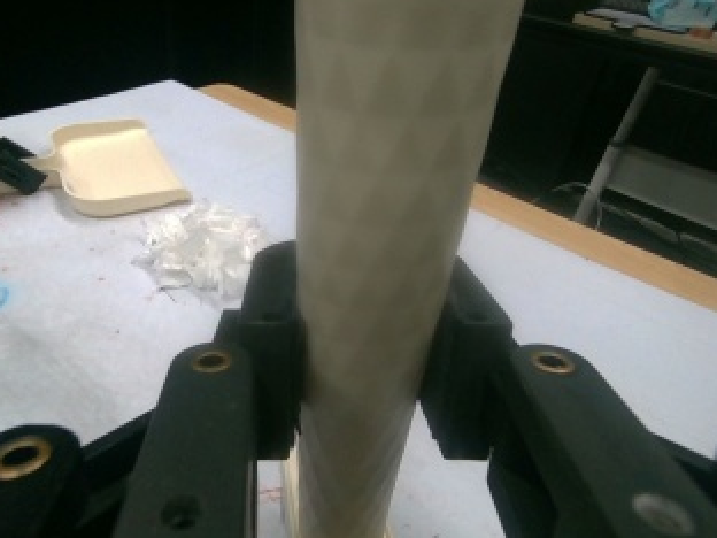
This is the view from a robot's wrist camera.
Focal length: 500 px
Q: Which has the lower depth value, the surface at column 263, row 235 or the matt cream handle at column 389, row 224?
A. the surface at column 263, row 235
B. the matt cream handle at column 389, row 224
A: B. the matt cream handle at column 389, row 224
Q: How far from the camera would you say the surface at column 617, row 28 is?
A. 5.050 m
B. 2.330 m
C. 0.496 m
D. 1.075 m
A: D. 1.075 m
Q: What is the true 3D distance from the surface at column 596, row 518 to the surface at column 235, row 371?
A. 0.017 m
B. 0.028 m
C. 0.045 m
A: C. 0.045 m
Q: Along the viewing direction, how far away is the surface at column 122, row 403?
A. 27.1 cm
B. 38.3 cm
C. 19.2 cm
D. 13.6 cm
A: A. 27.1 cm
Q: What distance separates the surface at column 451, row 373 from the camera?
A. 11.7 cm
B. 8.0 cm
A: B. 8.0 cm
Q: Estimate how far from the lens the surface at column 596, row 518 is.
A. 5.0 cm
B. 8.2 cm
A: A. 5.0 cm
